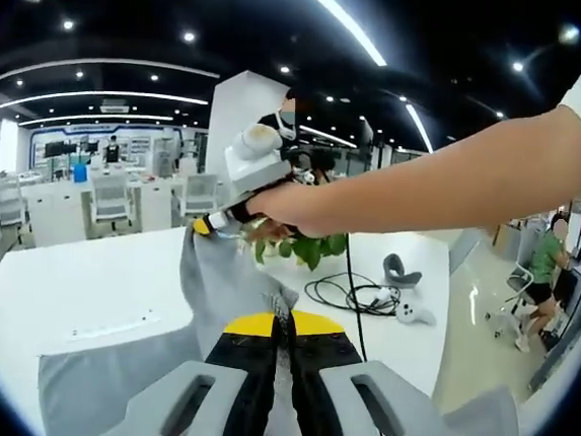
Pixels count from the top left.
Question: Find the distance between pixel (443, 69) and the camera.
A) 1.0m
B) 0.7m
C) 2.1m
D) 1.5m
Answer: C

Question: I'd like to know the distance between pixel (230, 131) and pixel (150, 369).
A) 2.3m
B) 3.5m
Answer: B

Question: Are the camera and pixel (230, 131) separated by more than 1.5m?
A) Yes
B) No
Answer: A

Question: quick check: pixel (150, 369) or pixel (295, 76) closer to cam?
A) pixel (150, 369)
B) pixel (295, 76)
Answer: A

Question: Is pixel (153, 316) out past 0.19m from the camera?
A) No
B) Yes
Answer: B

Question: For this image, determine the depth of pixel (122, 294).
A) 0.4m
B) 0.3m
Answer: A

